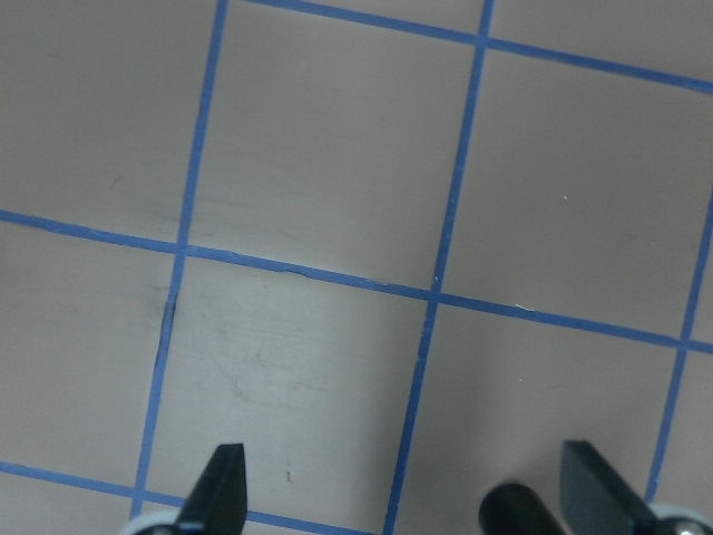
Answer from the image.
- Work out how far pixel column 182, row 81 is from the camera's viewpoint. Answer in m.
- 0.476 m
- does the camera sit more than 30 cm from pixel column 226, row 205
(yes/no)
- yes
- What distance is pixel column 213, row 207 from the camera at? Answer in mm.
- 481 mm
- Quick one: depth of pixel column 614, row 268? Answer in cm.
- 48.5 cm
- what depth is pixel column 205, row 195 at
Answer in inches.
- 18.9 in
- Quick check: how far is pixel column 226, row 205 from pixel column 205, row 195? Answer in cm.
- 2.2 cm
